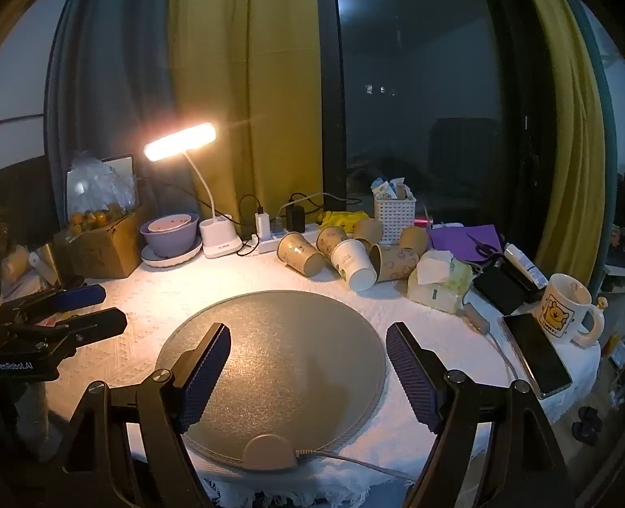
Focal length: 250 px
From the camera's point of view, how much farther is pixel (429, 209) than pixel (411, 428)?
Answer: 608 mm
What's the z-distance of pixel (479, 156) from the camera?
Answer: 775 mm
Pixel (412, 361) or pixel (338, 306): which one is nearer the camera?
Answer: pixel (412, 361)
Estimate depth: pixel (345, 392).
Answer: 249 mm
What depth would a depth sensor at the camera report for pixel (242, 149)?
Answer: 571 mm
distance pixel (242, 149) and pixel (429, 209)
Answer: 643 mm
